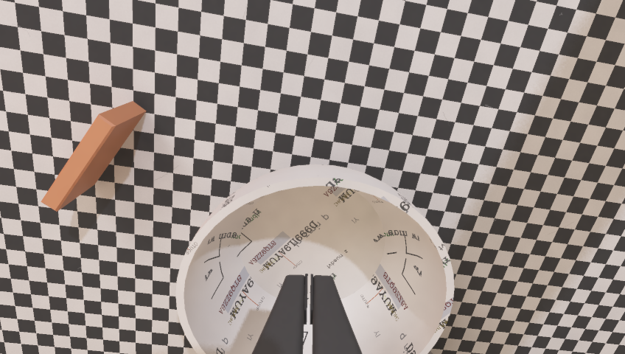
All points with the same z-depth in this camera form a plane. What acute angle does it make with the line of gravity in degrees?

69

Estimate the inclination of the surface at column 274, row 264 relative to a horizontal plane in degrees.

0

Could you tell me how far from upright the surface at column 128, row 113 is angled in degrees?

0

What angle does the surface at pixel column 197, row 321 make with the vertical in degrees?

3

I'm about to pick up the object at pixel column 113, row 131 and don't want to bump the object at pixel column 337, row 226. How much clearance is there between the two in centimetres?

5.3

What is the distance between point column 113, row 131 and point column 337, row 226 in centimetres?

11.7

